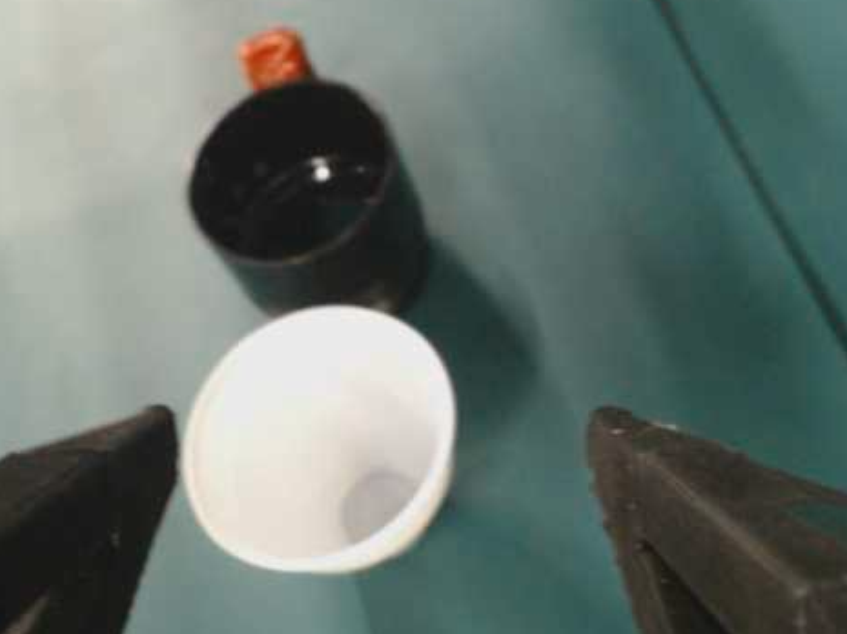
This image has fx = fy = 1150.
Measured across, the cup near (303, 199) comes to three inches.
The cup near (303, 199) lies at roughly seventeen inches from the camera.
